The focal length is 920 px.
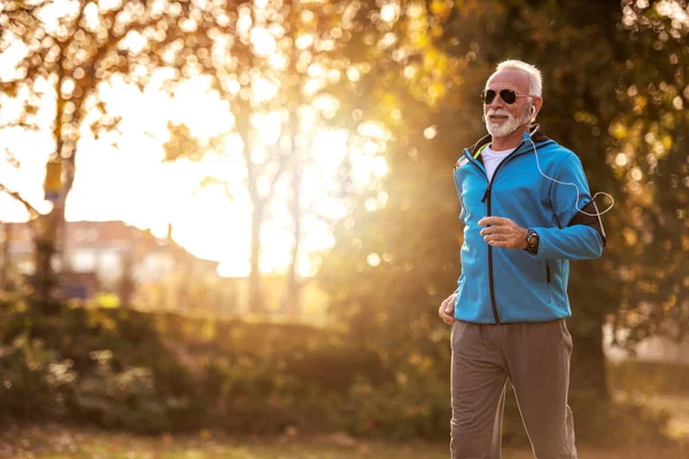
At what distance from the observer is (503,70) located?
3979 millimetres

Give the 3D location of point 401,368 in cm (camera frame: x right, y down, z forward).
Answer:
(81, 198, 1298)

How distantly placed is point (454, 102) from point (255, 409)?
4880 millimetres

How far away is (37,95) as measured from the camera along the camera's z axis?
8.36 m

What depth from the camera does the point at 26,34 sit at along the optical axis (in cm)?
782

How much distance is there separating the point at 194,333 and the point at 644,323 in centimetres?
748

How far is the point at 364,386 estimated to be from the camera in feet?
42.9

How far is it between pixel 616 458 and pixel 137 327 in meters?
7.18

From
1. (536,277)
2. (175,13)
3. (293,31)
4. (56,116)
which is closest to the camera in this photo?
(536,277)

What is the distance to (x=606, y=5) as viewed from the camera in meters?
11.8

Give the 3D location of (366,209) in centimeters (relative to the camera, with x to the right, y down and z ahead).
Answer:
(30, -27, 1246)

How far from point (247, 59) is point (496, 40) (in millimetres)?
3623

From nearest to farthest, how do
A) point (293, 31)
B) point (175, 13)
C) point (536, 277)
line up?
point (536, 277) < point (175, 13) < point (293, 31)

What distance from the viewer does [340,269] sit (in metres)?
13.0

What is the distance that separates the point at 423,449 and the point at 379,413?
99 cm

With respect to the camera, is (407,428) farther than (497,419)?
Yes

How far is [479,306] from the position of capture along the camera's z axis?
3979 millimetres

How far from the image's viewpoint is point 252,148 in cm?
2688

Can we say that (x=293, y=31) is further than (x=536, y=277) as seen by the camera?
Yes

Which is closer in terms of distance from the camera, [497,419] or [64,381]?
[497,419]

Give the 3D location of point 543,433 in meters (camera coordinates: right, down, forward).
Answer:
(0.85, 0.87, 3.90)

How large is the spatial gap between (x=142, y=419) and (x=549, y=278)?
8.61m

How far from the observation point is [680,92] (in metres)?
11.7
